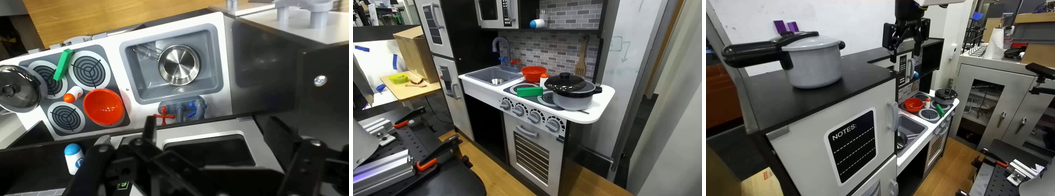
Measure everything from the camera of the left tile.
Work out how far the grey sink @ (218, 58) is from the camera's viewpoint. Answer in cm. 51.8 cm
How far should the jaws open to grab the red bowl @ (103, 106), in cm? 11.3 cm
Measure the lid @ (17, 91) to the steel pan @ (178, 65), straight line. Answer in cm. 42.0 cm
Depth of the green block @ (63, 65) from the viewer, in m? 0.525 m
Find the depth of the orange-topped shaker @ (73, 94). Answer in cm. 54.3 cm
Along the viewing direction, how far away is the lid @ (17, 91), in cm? 49.7 cm
